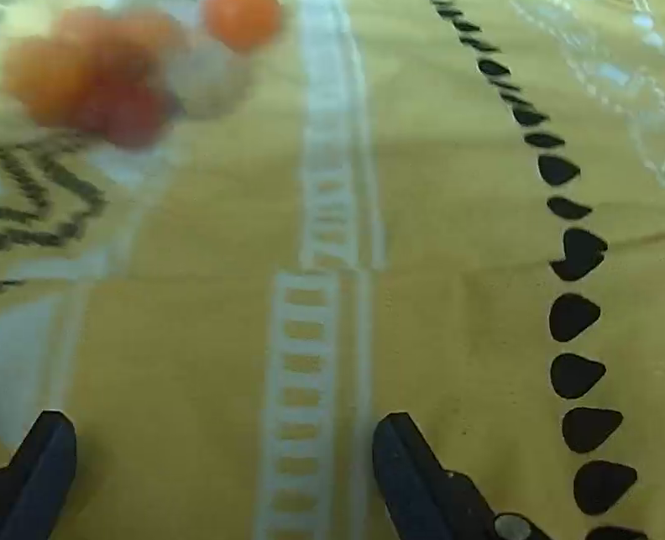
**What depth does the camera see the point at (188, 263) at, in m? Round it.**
About 0.15 metres.

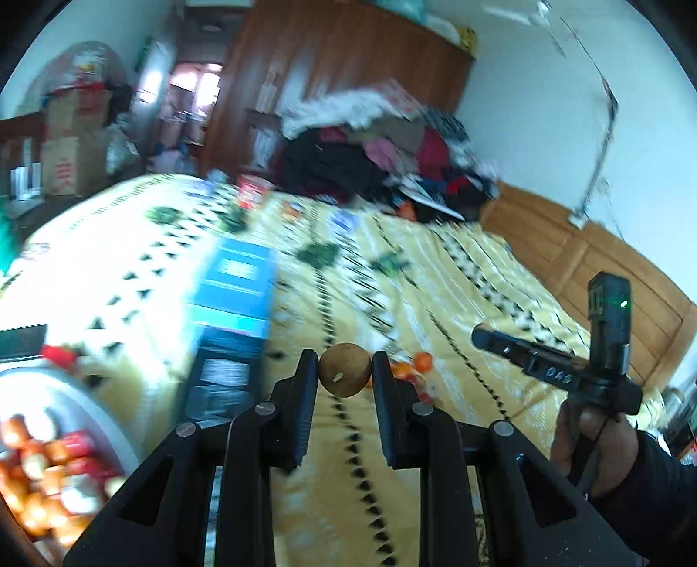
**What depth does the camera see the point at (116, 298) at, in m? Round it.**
About 0.35 metres.

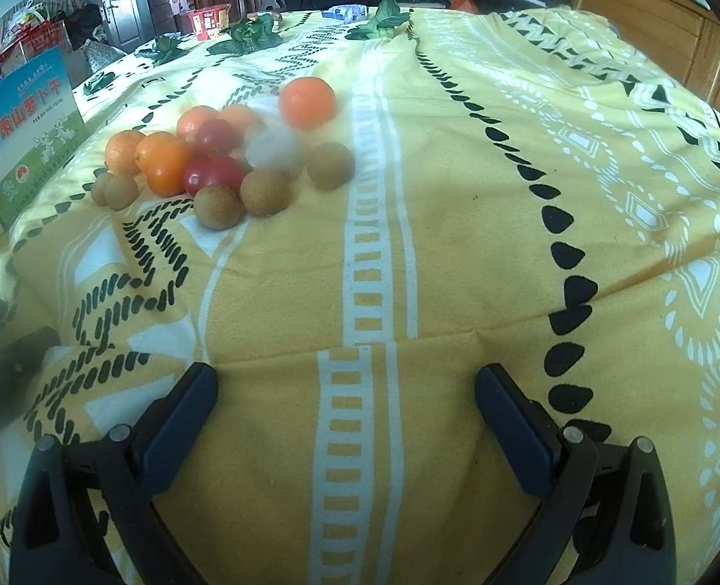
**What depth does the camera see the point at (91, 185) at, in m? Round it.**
About 0.16 metres.

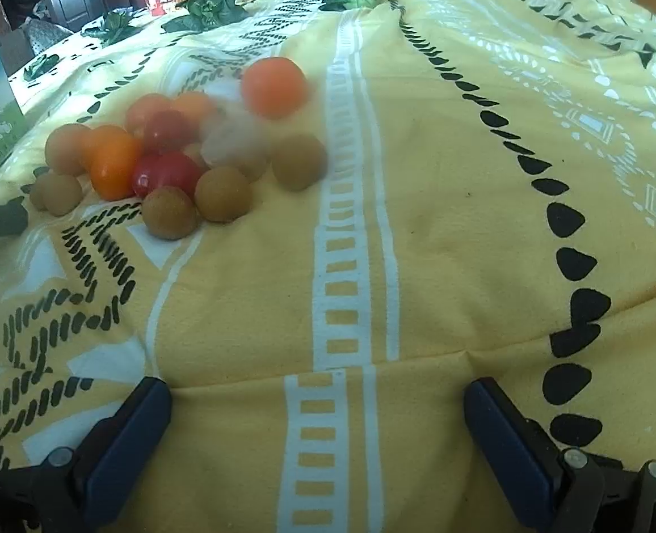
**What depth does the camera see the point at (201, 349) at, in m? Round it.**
About 0.10 metres.

